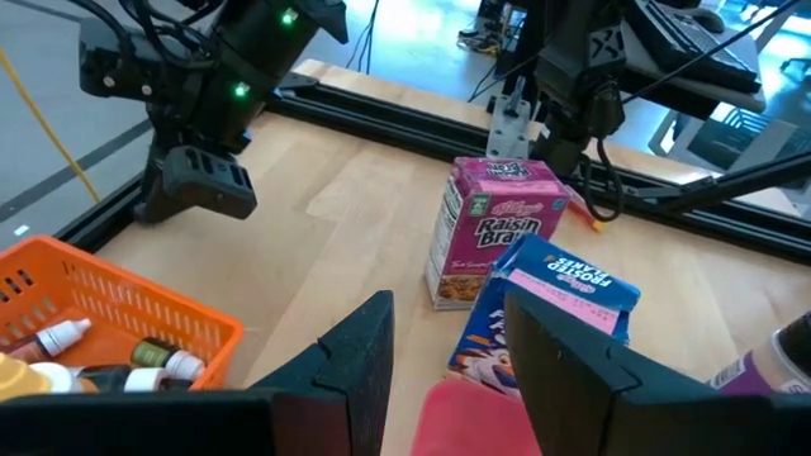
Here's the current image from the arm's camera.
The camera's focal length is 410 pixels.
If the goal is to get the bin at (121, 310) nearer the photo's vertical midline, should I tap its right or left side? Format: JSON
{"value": "left"}
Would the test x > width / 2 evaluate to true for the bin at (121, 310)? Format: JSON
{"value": "no"}
